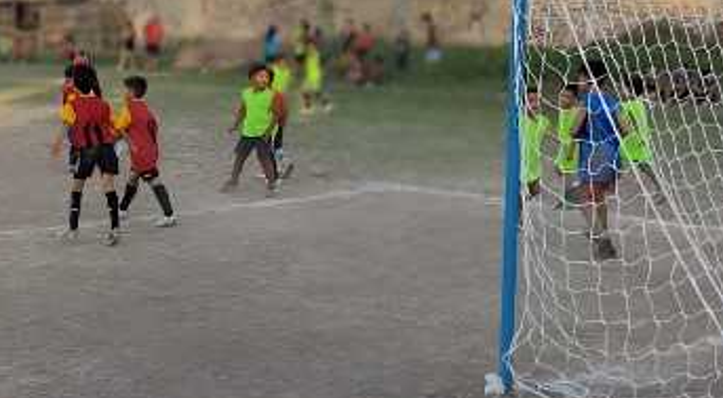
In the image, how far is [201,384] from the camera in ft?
20.3

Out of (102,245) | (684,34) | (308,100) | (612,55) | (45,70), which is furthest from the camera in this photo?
(45,70)

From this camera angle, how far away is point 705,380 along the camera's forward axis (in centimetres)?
658

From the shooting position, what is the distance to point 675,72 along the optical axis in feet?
42.8

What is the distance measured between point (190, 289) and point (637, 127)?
4.00m

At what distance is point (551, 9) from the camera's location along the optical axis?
251 inches

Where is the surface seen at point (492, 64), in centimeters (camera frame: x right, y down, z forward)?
(337, -353, 3100)

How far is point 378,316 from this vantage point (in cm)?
776

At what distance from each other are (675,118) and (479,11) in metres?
18.7

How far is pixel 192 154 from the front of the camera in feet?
51.9

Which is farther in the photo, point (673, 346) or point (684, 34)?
point (684, 34)

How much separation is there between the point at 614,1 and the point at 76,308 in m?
4.06

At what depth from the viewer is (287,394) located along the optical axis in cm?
605

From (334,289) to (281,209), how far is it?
145 inches

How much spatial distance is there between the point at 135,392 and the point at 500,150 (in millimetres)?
12498

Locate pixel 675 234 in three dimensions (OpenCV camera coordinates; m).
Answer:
(3.08, 0.36, 11.88)

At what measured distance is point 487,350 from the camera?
7.01 meters

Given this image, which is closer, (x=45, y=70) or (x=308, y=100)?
(x=308, y=100)

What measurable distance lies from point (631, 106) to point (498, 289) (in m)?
2.15

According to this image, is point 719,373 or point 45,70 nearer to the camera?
point 719,373

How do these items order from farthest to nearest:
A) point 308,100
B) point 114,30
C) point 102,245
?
point 114,30 > point 308,100 > point 102,245

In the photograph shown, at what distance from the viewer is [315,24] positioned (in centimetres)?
3726

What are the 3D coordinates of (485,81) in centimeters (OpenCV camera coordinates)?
(314, -302, 3030)
